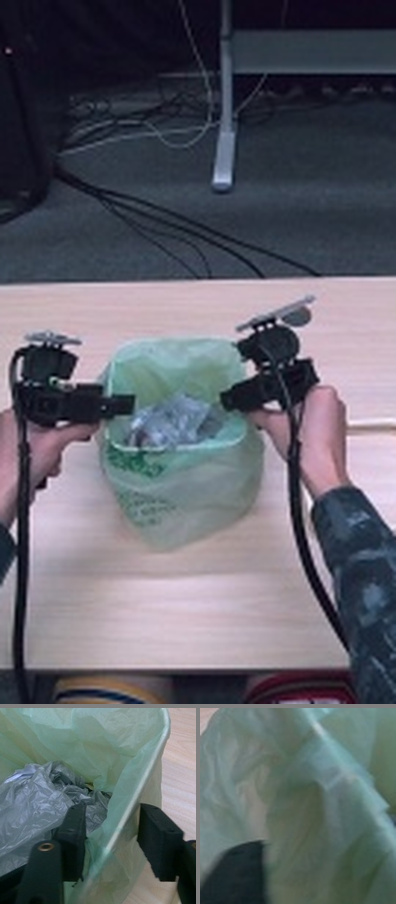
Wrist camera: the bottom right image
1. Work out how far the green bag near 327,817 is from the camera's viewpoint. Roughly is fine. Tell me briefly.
It's 3 inches away.
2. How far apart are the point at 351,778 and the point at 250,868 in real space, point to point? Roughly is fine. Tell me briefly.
It comes to 1 inch.
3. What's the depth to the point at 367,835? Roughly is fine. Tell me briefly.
Roughly 3 inches from the viewpoint.
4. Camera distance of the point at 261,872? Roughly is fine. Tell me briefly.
Approximately 3 inches.
